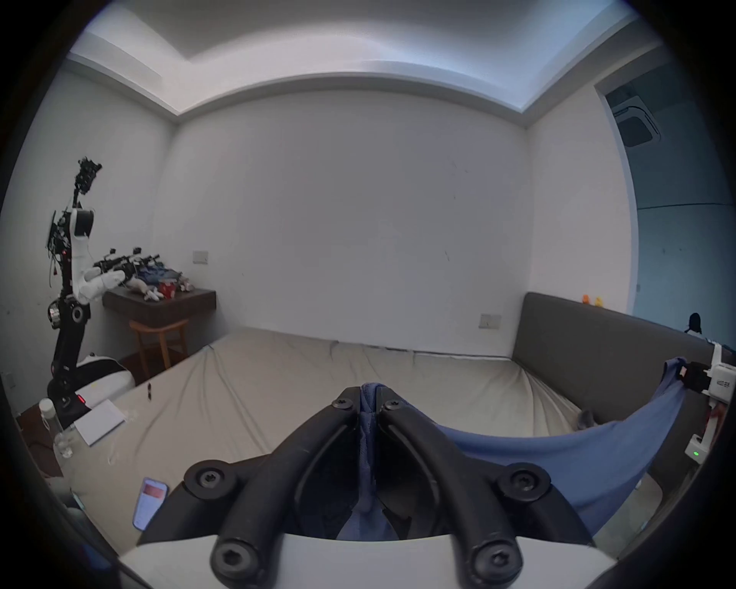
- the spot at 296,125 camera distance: 4.0ft
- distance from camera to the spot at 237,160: 4.2ft
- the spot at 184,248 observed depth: 4.5ft
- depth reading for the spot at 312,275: 4.5ft
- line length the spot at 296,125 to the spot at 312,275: 3.7ft
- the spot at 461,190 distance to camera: 4.1ft
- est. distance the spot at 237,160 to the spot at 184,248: 2.8ft
